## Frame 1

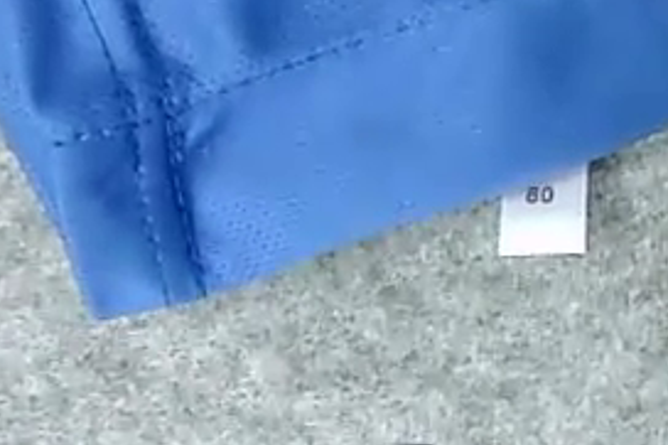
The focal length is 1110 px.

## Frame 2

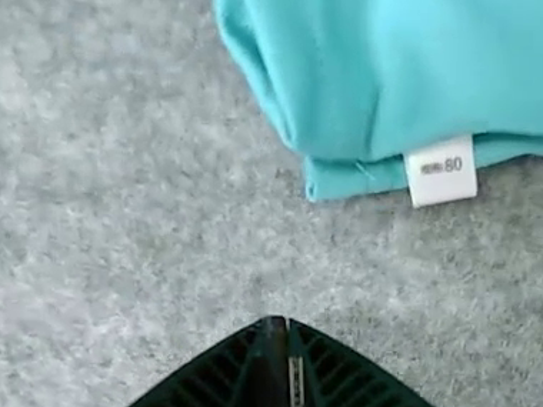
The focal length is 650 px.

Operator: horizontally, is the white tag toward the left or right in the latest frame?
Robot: Right.
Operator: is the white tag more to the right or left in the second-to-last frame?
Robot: Right.
